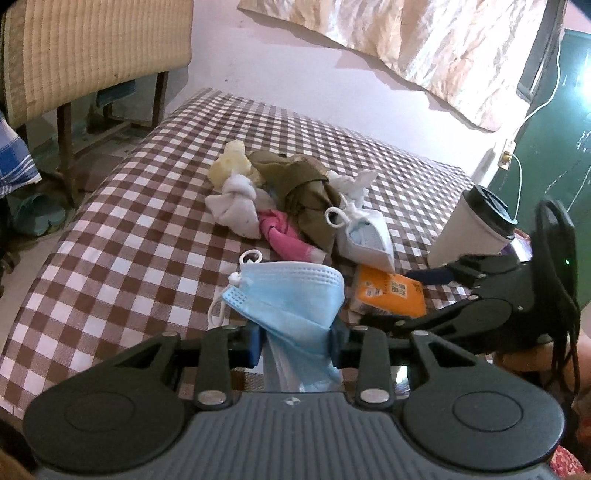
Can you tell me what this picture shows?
A black gripper is at a blue face mask over a brown and white checked surface, with a pile of crumpled cloths, an orange packet, a white cup with a black lid and another gripper beyond it.

Please identify which of the checked tablecloth near (122, 236) and the light blue face mask near (292, 292) is nearest the camera.
The light blue face mask.

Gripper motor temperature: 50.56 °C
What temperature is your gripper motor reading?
50.56 °C

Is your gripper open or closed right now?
My gripper is partly open, with a blue face mask between its jaws.

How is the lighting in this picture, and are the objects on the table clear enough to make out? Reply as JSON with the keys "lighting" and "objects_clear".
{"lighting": "bright", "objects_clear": true}

The black lid near (491, 210) — depth? Round it. Write numbers in words.
Twenty-three centimetres.

Which is farther away in this picture, the olive cloth near (303, 185) or the point at (300, 93)?
The point at (300, 93).

